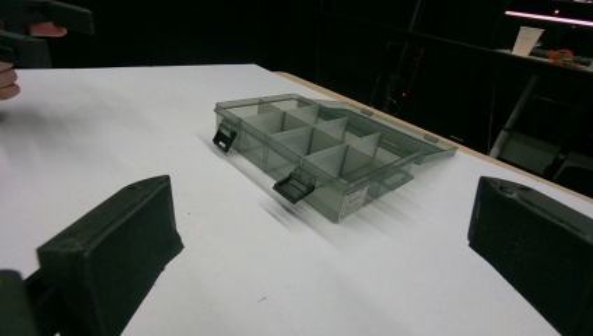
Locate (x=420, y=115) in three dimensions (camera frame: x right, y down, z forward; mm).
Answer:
(752, -315, 1835)

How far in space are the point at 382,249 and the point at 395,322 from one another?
0.06 m

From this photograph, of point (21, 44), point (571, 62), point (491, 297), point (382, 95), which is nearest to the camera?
point (491, 297)

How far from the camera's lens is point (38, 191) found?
239 mm

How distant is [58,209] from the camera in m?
0.23

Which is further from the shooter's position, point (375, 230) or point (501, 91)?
point (501, 91)

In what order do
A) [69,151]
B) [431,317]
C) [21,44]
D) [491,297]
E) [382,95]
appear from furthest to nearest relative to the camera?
[382,95] → [69,151] → [21,44] → [491,297] → [431,317]

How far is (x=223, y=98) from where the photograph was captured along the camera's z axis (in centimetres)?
48.7

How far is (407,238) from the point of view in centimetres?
25.4

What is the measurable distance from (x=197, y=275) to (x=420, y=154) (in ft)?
0.80

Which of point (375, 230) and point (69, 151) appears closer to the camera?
point (375, 230)

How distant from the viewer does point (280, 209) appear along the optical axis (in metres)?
0.26

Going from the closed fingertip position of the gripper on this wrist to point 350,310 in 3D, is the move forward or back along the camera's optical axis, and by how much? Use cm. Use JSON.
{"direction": "forward", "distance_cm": 7.5}

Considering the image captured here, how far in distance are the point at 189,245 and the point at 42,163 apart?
0.572 ft

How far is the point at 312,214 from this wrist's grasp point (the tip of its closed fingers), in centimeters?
15.5

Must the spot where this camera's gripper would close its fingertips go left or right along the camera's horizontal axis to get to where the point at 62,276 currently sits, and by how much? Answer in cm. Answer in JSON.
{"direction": "left", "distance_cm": 5.1}

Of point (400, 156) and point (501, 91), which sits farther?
point (501, 91)

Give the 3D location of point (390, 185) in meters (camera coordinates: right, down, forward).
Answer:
(0.082, 0.015, 0.262)

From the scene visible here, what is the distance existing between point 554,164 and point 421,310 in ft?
3.32

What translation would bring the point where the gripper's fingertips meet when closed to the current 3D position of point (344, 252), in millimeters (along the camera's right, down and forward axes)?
(28, 58, 117)

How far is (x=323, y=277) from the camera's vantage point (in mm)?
206

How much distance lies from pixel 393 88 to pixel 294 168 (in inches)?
70.43

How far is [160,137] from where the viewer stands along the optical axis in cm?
34.4

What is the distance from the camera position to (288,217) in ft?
0.84

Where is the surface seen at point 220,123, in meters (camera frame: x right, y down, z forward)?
(-0.083, -0.048, 0.333)

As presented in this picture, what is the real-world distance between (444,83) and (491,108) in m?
0.29

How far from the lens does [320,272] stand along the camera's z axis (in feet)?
0.69
